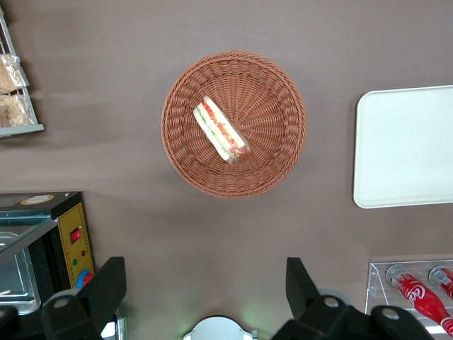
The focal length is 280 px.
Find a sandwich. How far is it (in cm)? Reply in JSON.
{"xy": [221, 131], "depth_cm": 51.1}
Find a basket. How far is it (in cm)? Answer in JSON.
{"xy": [279, 159], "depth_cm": 59.2}
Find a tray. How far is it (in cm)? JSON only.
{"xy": [403, 149], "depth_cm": 61.1}
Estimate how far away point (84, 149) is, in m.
0.62
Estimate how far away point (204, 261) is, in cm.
68.7
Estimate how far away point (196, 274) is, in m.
0.70
